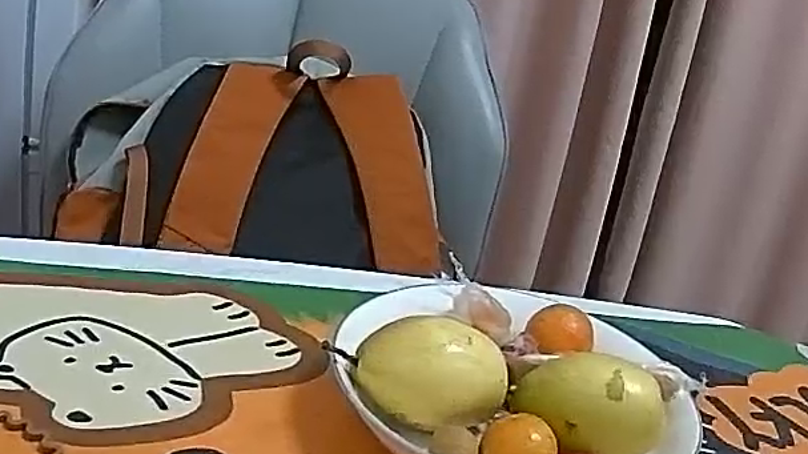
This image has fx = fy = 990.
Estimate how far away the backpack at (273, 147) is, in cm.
96.5
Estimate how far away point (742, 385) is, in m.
0.646
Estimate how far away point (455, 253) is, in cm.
97.7
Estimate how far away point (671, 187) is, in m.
1.831
